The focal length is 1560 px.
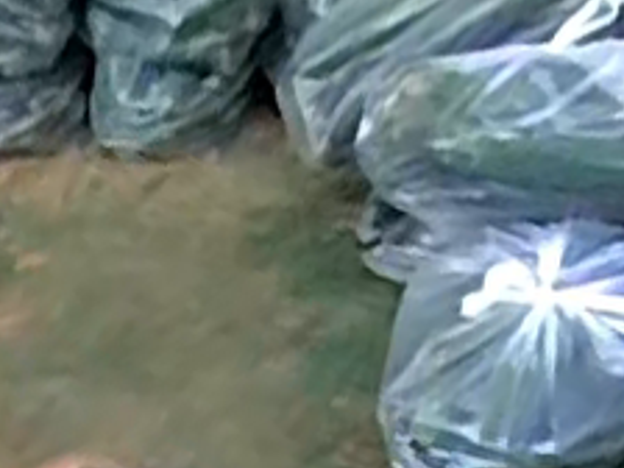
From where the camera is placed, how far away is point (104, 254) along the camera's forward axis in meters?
1.566

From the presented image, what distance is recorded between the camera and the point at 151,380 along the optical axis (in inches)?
53.47

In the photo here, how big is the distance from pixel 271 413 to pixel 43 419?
0.194 m

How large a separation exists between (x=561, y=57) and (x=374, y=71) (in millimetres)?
162

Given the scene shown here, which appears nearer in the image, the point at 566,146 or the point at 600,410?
the point at 600,410

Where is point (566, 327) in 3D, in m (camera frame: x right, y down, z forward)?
(0.177, 0.065, 1.089)

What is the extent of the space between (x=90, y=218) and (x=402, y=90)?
45.8 cm

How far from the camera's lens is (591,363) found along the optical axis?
1076mm

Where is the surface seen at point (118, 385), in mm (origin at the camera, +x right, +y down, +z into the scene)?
(-169, 133, 1354)

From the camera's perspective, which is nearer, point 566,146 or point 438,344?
point 438,344

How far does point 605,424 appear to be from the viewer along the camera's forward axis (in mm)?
1079

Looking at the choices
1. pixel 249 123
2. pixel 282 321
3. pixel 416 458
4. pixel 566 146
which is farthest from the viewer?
pixel 249 123

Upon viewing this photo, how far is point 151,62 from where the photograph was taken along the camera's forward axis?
4.645 feet

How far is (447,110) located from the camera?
119.7cm

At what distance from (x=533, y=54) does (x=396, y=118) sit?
0.416ft

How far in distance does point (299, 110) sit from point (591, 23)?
0.840ft

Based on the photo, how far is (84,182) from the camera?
1.520 meters

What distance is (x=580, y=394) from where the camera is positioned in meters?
1.064

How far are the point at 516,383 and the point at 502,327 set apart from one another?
54 millimetres

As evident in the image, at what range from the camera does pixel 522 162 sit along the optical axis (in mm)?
1199

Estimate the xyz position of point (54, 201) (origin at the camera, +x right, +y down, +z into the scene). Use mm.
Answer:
(-254, -32, 1525)

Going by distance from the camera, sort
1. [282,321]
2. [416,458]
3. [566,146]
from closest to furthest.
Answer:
1. [416,458]
2. [566,146]
3. [282,321]

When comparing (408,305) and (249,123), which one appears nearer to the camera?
(408,305)
